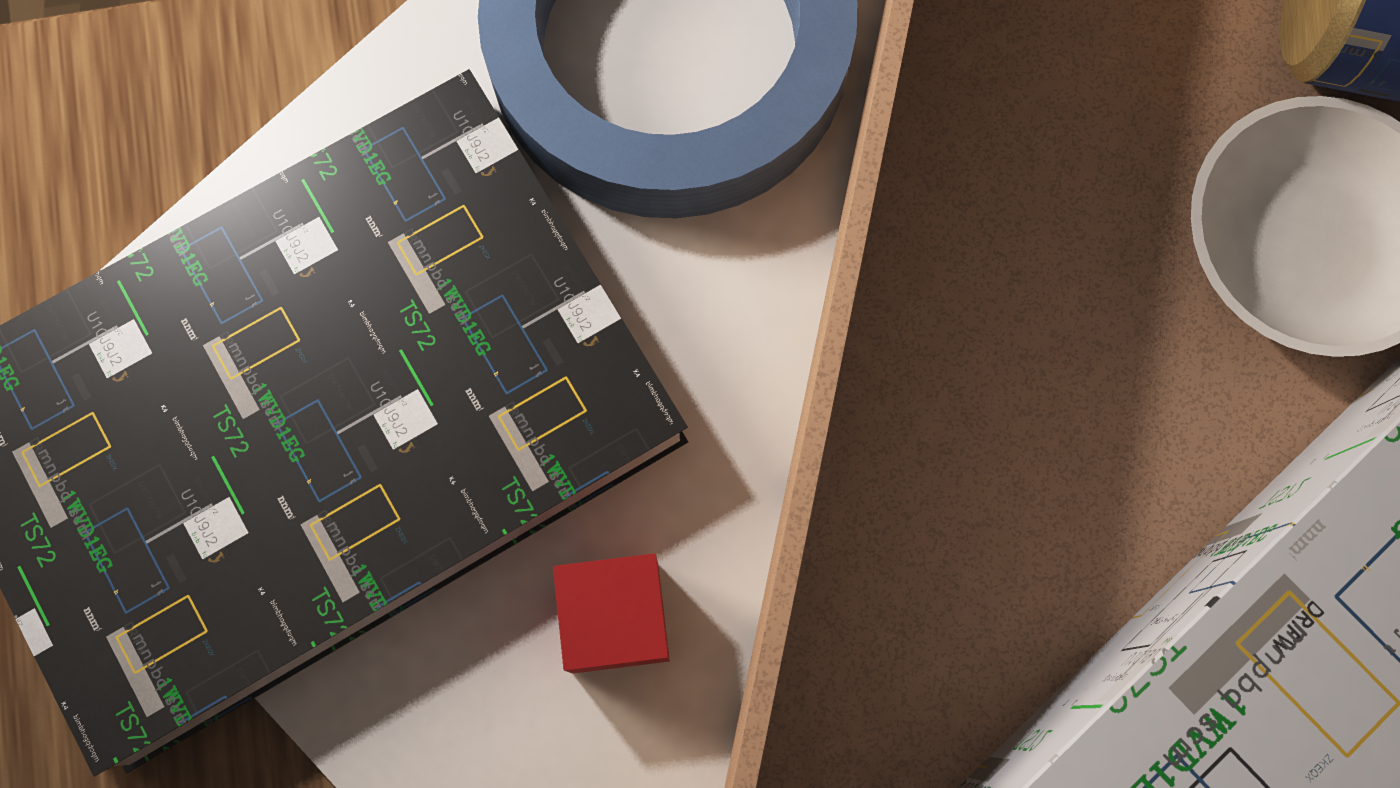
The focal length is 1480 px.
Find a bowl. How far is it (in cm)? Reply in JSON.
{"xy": [1306, 224], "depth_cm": 42.9}
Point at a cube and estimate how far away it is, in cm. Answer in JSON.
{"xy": [610, 613], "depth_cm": 38.5}
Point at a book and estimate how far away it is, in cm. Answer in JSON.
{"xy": [304, 421], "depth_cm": 40.1}
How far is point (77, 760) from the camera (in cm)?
40.7
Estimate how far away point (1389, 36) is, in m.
0.392
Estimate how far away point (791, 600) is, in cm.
33.8
